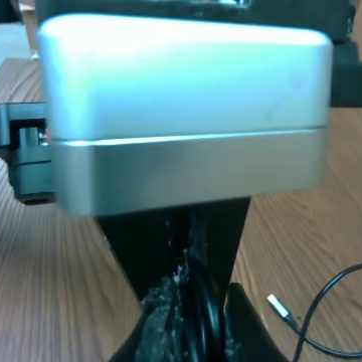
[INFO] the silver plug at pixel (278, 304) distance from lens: 36.5 cm
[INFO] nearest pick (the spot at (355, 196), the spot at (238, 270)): The spot at (238, 270)
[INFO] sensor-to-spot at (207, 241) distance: 10.7 cm
